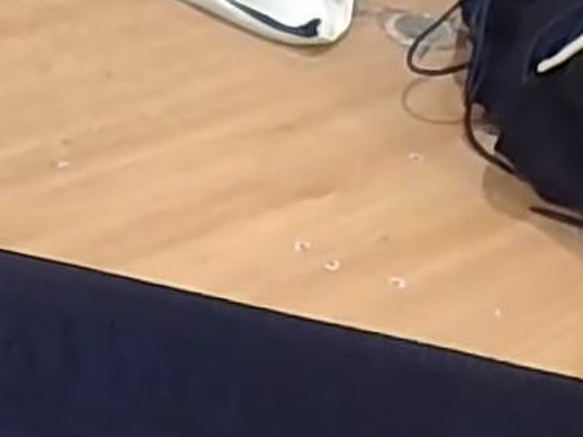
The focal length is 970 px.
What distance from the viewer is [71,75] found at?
0.82 m

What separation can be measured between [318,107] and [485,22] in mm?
151

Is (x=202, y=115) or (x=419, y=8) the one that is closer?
(x=202, y=115)

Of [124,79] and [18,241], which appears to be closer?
[18,241]

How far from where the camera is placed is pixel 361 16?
0.95m

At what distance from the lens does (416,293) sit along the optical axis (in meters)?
0.67

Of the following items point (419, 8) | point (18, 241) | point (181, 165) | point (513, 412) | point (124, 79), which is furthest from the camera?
point (419, 8)

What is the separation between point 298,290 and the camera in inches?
25.74

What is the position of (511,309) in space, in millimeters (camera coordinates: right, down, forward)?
(142, 58, 673)

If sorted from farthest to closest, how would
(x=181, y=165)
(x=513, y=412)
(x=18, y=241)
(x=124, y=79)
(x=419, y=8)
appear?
(x=419, y=8), (x=124, y=79), (x=181, y=165), (x=18, y=241), (x=513, y=412)

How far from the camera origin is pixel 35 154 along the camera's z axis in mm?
732

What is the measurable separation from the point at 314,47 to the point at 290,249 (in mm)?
266

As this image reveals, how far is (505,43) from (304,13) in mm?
209

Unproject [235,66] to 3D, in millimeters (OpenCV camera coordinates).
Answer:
(-49, -136, 864)

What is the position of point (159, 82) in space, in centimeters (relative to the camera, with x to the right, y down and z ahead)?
(-11.5, -11.9, 83.6)

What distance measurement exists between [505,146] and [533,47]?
0.08 meters

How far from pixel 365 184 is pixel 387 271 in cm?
9.4

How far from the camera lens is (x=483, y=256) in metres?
0.71

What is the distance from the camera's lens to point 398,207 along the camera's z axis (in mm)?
739

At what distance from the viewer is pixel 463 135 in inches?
32.18

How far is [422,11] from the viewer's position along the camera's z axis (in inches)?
37.97

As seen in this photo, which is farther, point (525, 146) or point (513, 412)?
point (525, 146)

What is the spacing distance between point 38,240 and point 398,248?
0.25m
